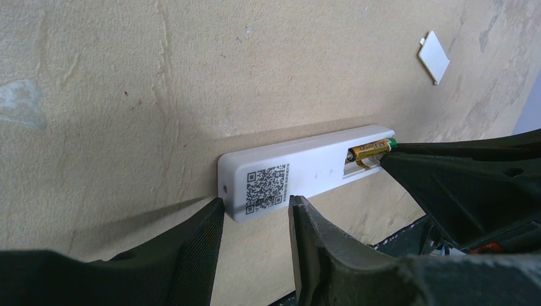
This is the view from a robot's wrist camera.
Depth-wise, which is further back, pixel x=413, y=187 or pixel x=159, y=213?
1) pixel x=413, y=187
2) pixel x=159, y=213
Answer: 1) pixel x=413, y=187
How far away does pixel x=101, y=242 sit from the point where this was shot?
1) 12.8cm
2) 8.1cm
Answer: 1) 12.8cm
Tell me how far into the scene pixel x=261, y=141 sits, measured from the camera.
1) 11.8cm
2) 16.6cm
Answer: 2) 16.6cm
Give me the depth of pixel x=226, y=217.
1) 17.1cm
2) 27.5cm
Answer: 1) 17.1cm
